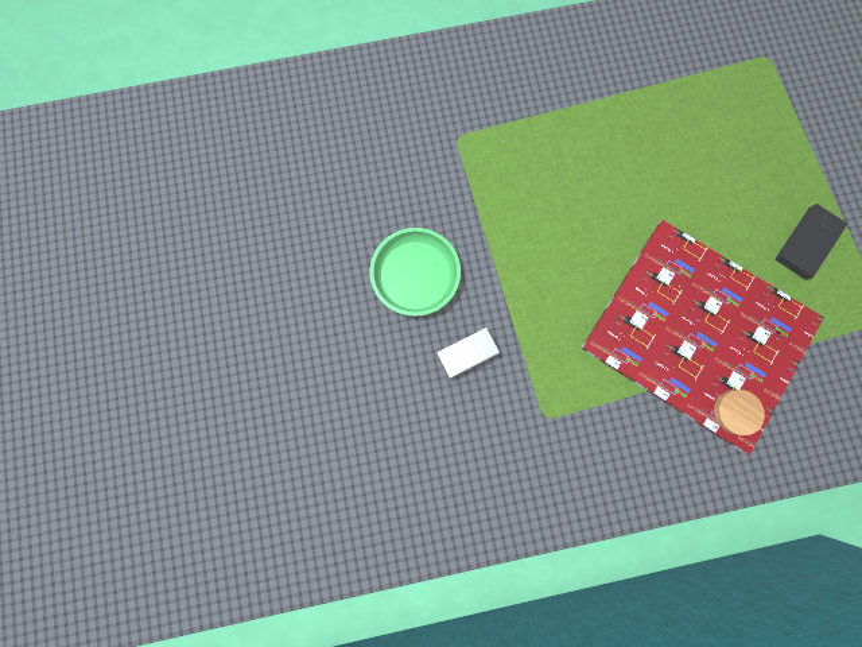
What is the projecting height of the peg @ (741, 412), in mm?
10
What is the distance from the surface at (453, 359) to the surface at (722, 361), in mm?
313
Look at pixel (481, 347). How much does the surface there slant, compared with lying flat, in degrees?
0
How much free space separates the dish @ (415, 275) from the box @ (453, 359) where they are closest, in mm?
43
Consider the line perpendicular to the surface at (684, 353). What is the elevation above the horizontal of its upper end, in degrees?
90
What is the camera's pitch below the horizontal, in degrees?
80
